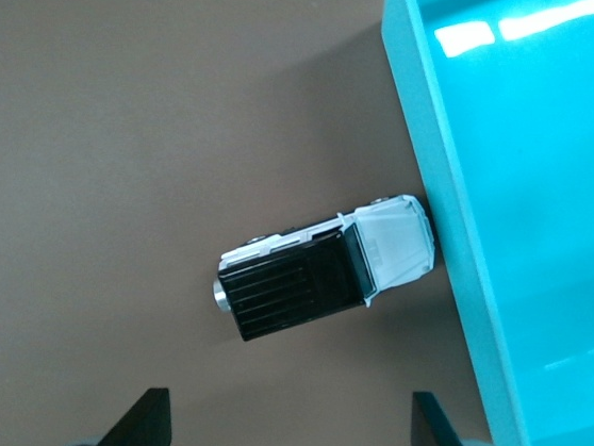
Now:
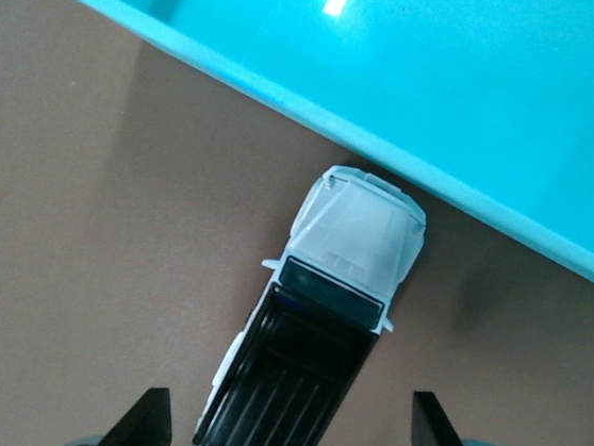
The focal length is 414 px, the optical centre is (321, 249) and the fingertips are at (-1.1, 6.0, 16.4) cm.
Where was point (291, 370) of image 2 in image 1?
[308, 282]
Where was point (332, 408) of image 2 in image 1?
[308, 318]
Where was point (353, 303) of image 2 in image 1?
[364, 276]
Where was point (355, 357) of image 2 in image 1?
[343, 303]
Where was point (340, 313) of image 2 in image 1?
[357, 275]
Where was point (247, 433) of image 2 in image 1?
[253, 293]
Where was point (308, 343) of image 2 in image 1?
[329, 275]
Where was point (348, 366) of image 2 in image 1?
[336, 305]
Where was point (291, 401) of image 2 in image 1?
[293, 296]
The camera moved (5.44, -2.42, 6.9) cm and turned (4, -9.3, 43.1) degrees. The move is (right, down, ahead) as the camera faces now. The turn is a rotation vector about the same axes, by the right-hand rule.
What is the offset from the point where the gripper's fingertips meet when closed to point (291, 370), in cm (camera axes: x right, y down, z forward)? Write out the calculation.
Same point in image 1: (308, 282)
Lens distortion: small
Without the rotation = (308, 282) rotated by (-4, 9.3, -43.1) degrees = (407, 285)
Disparity in x = 407 - 291 = 116 px
Pixels from centre = 407 - 321 = 86 px
Depth = (focal length × move right - pixels from centre × move ahead) / disparity = (414 × 5.44 - 86 × 6.9) / 116 = (2252.16 - 593.4) / 116 = 1658.76 / 116 = 14.3 cm
Right of the camera = (x - centre x) × depth / focal length = (291 - 321) × 14.3 / 414 = -1.0 cm
Down from the camera = (y - centre y) × depth / focal length = (370 - 249) × 14.3 / 414 = 4.2 cm
Offset = (right, down, depth) - fingertips = (-1.0, 4.2, 14.3) - (-1.1, 6.0, 16.4) = (0.1, -1.8, -2.1) cm
Between the fingers? no
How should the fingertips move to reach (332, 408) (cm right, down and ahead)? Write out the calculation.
Same point in image 1: (308, 318)
Lens distortion: small
Without the rotation = (308, 318) rotated by (-4, 9.3, -43.1) degrees = (433, 312)
Disparity in x = 433 - 332 = 101 px
Pixels from centre = 433 - 321 = 112 px
Depth = (focal length × move right - pixels from centre × move ahead) / disparity = (414 × 5.44 - 112 × 6.9) / 101 = (2252.16 - 772.8) / 101 = 1479.36 / 101 = 14.6 cm
Right of the camera = (x - centre x) × depth / focal length = (332 - 321) × 14.6 / 414 = 0.4 cm
Down from the camera = (y - centre y) × depth / focal length = (408 - 249) × 14.6 / 414 = 5.6 cm
Offset = (right, down, depth) - fingertips = (0.4, 5.6, 14.6) - (-1.1, 6.0, 16.4) = (1.5, -0.4, -1.8) cm
Between the fingers? yes
